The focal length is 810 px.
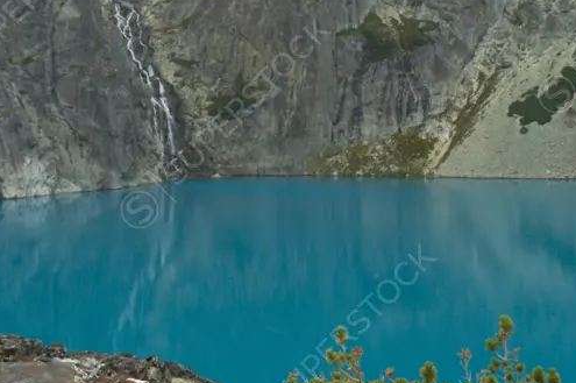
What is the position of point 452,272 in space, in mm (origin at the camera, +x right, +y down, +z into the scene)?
(7870, 3880, 38825)

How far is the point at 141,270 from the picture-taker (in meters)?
43.3

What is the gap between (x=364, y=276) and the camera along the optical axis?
38145 millimetres

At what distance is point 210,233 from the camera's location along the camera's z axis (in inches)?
2227

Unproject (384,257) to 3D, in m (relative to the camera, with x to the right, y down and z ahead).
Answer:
(5.08, 3.45, 42.59)

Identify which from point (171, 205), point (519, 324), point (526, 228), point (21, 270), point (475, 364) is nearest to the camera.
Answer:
point (475, 364)

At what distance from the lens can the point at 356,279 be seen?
37578 millimetres

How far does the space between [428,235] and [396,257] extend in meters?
9.02

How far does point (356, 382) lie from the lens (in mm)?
13258

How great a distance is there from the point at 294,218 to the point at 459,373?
41.2 m

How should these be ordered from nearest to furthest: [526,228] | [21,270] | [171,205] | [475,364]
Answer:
[475,364]
[21,270]
[526,228]
[171,205]

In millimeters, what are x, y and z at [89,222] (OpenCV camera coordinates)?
(-15412, 2388, 64485)

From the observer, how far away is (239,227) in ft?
193

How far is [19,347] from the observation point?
57.5 feet

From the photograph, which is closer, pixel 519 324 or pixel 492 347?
pixel 492 347

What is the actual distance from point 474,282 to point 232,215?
32.2 m

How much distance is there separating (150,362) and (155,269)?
24903 mm

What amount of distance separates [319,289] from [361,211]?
1161 inches

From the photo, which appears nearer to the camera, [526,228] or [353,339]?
[353,339]

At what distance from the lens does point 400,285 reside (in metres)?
36.3

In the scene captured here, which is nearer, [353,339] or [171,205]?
[353,339]

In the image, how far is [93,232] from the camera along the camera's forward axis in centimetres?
5865

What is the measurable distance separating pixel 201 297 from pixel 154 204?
147ft
